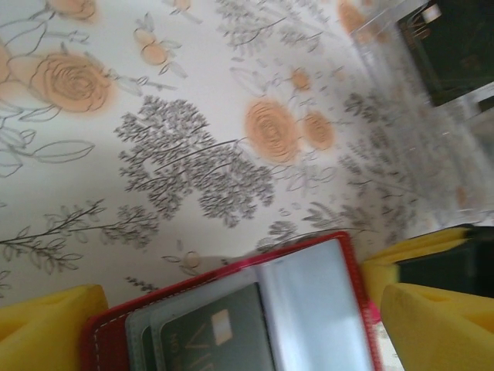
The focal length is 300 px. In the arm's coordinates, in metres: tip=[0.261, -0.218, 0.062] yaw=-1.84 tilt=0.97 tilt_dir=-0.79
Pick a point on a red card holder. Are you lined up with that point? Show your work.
Red card holder: at (110, 351)
Where the gripper would land if lowered vertically: (197, 296)
Offset right in the image: about -0.033 m
Offset up in the image: about -0.017 m
Image right, in the arm's axes = (cos(yaw), sin(yaw)) = (cos(-1.84), sin(-1.84)) = (-0.266, -0.964)
Image up, in the arm's axes = (-sin(yaw), cos(yaw)) = (0.964, -0.266)
Move = offset right * image right + offset up * image up = -0.033 * (-0.266, -0.964) + (-0.017) * (0.964, -0.266) = (-0.008, 0.036) m
Goal = tip + move = (0.261, -0.218) + (-0.008, 0.036) = (0.253, -0.182) m
Length of the move = sqrt((-0.008)^2 + 0.036^2) = 0.037 m
Lined up (within 0.02 m)? 0.037 >= 0.02, so no
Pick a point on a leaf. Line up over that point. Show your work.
Leaf: at (59, 152)
Where the gripper would land if lowered vertically: (197, 296)
Offset right in the image: about -0.059 m
Offset up in the image: about 0.053 m
Image right, in the arm's axes = (cos(yaw), sin(yaw)) = (cos(-1.84), sin(-1.84)) = (-0.266, -0.964)
Image up, in the arm's axes = (-sin(yaw), cos(yaw)) = (0.964, -0.266)
Move = offset right * image right + offset up * image up = -0.059 * (-0.266, -0.964) + 0.053 * (0.964, -0.266) = (0.067, 0.043) m
Goal = tip + move = (0.261, -0.218) + (0.067, 0.043) = (0.328, -0.175) m
Length of the move = sqrt(0.067^2 + 0.043^2) = 0.080 m
Lined up before moving (within 0.02 m)? 0.080 >= 0.02, so no
